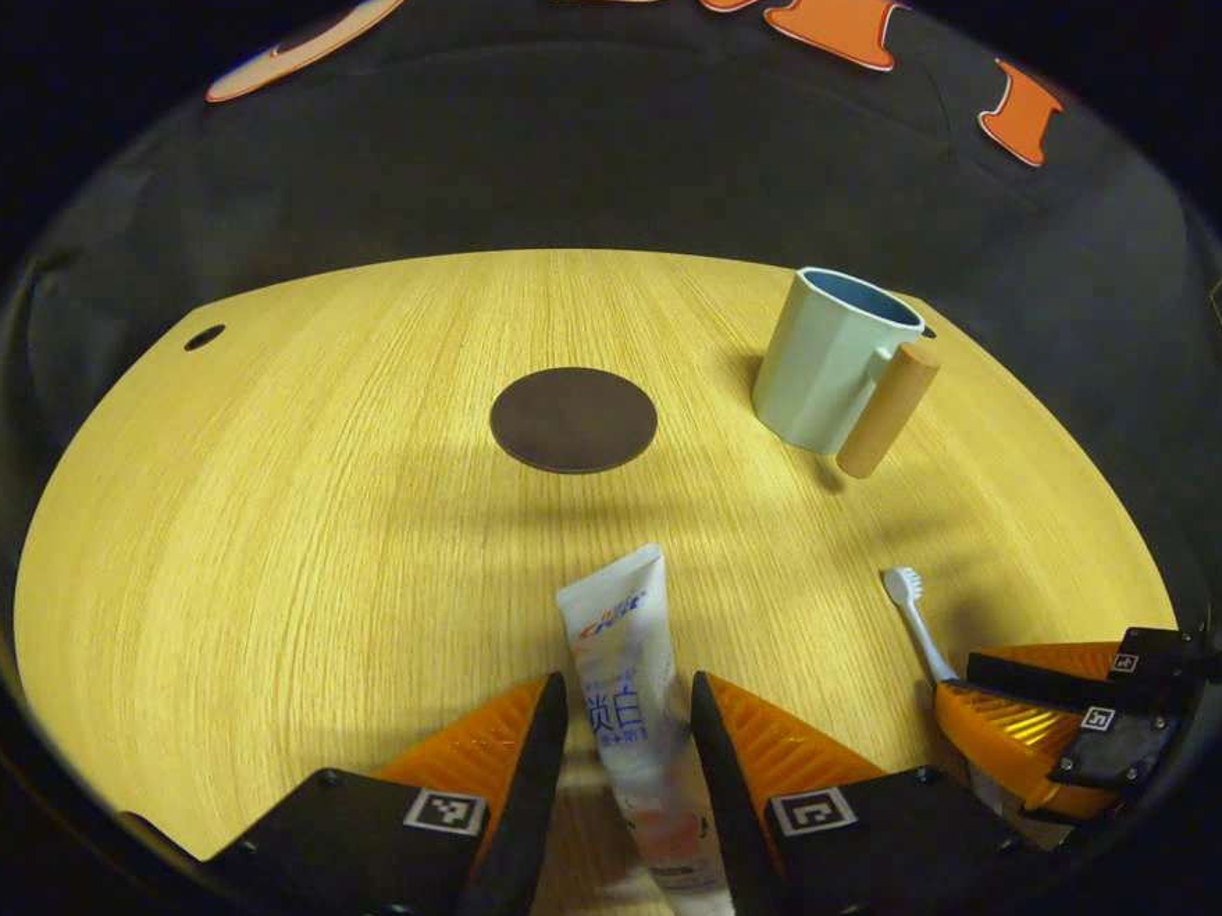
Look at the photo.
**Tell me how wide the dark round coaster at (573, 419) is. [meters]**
About 0.096 meters, judging by the image.

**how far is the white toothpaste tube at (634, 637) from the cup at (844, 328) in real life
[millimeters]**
Around 192 millimeters.

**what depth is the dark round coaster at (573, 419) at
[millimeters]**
It's about 250 millimeters away.

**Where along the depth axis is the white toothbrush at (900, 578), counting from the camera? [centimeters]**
About 19.1 centimeters from the camera.

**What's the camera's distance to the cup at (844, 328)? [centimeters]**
I'd estimate 19.1 centimeters.

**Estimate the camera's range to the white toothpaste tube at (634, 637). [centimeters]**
Around 13.6 centimeters.

